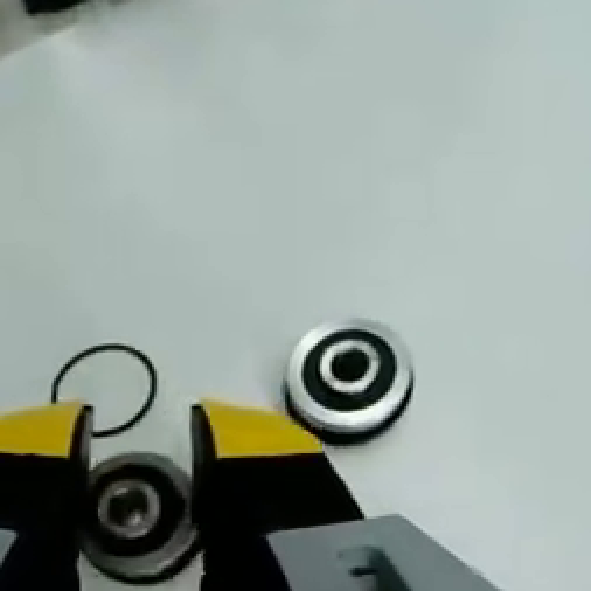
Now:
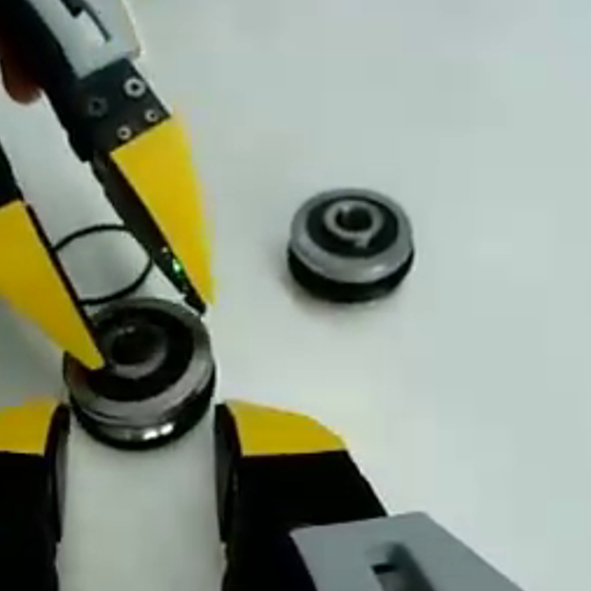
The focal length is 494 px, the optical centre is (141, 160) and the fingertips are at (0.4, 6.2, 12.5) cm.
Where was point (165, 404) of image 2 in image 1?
[159, 560]
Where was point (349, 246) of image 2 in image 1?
[346, 398]
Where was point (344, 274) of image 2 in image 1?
[342, 425]
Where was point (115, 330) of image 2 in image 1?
[113, 488]
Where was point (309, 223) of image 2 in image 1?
[305, 371]
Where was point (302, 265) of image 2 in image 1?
[300, 416]
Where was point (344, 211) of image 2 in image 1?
[340, 354]
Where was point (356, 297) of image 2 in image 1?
[354, 440]
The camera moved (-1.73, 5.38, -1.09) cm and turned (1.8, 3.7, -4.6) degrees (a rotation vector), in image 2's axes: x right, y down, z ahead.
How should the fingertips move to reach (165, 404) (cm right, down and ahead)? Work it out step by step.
In image 1: (159, 560)
Lens distortion: too large to triangulate
Depth ≈ 11.2 cm
Right of the camera ≈ 0.6 cm
Down from the camera ≈ 6.0 cm
Offset = (right, down, depth) - fingertips = (0.6, 6.0, 11.2) - (0.4, 6.2, 12.5) = (0.2, -0.2, -1.3) cm
Between the fingers? yes
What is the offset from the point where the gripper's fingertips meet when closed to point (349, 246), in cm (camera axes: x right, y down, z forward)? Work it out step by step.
In image 1: (346, 398)
Lens distortion: too large to triangulate
Depth ≈ 14.2 cm
Right of the camera ≈ 6.4 cm
Down from the camera ≈ 2.7 cm
Offset = (right, down, depth) - fingertips = (6.4, 2.7, 14.2) - (0.4, 6.2, 12.5) = (6.0, -3.5, 1.7) cm
Between the fingers? no
